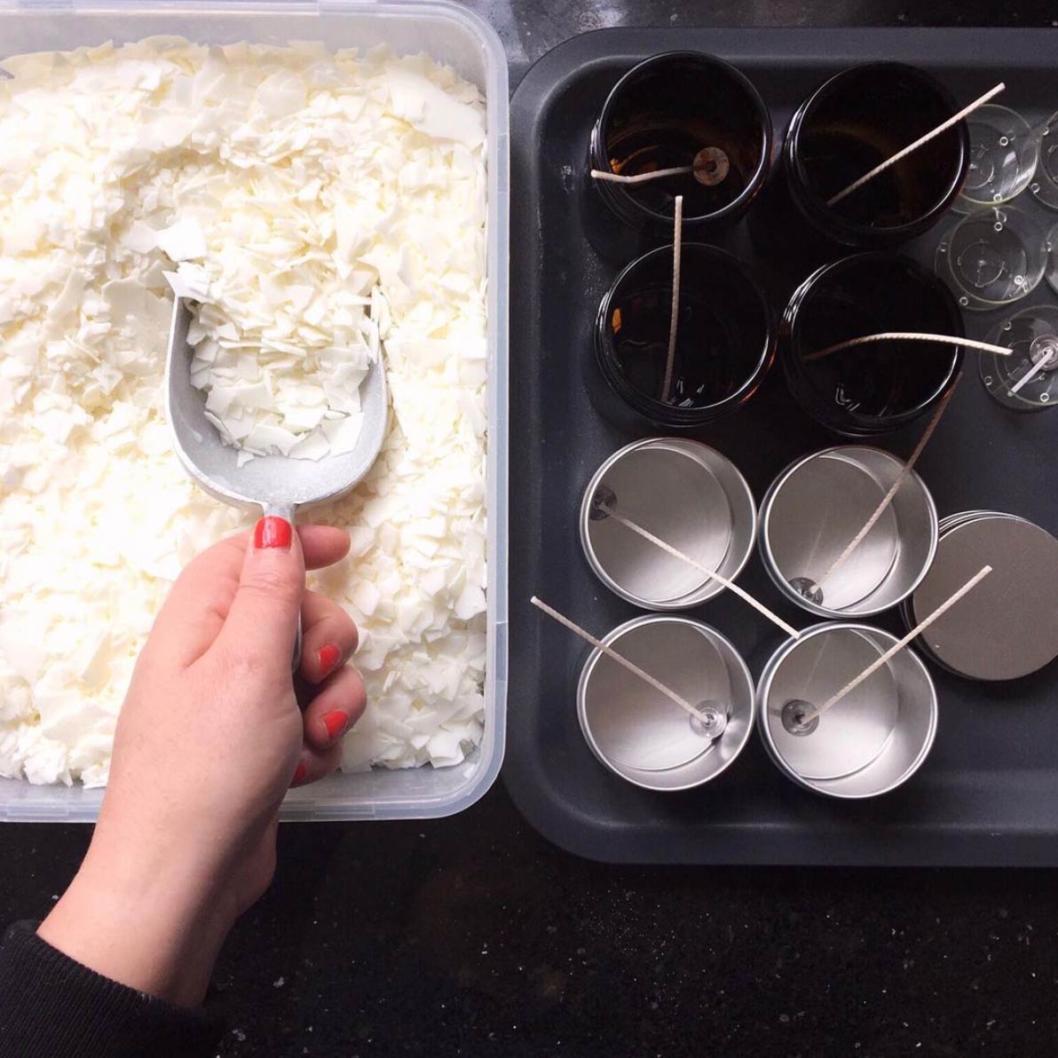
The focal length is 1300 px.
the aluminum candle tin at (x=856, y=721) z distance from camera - 56.8 centimetres
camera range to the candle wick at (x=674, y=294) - 52.3 centimetres
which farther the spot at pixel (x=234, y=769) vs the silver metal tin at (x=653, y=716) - the silver metal tin at (x=653, y=716)
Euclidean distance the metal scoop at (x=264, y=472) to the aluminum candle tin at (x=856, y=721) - 27.7 centimetres
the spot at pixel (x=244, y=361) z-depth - 54.2 centimetres
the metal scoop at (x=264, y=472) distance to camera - 53.9 centimetres
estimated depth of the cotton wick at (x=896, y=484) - 54.8 centimetres
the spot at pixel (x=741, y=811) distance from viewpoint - 56.8 centimetres
